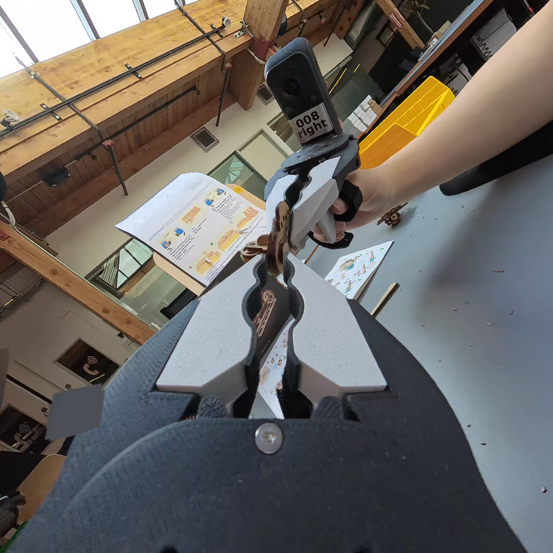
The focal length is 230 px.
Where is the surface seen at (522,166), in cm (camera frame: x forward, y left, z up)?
(25.5, -27.0, 12.1)

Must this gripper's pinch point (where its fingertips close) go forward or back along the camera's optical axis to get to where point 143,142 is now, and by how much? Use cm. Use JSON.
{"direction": "forward", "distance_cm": 395.4}

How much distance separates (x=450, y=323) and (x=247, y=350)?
0.650 feet

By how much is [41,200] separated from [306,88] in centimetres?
460.7

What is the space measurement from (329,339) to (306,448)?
0.035 metres

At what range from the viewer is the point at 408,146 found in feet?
0.880

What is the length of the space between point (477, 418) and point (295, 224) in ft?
0.542

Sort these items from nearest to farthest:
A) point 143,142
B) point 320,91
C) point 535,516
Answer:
point 535,516 < point 320,91 < point 143,142

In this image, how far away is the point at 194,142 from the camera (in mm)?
4619

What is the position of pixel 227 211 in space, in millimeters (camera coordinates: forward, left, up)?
(681, 145, 191)

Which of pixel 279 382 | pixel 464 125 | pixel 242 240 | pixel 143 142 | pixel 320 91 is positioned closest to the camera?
pixel 320 91

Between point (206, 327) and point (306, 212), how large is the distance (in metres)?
0.118

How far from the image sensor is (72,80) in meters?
2.761

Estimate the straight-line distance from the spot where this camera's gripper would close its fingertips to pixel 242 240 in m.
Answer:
0.513

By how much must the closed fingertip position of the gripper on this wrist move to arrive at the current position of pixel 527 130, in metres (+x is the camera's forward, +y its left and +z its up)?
(0.085, -0.258, 0.135)

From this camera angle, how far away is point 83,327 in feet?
12.760

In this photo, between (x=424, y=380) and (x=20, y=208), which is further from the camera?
(x=20, y=208)

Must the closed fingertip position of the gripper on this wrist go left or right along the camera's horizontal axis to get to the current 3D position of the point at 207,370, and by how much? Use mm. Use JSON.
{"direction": "left", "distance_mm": 20}

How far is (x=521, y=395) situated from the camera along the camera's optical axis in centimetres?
13.2

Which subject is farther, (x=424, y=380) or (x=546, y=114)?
(x=546, y=114)

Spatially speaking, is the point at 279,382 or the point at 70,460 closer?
the point at 70,460

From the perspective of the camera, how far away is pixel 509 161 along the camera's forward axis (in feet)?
0.858

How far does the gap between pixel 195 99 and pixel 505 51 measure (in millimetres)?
5514

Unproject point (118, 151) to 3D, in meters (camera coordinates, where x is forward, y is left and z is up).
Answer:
(3.778, 2.568, 2.038)

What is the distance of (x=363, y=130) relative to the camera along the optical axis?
9.707 feet

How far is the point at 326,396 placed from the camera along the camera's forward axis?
65mm

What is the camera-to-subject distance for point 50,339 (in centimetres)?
368.4
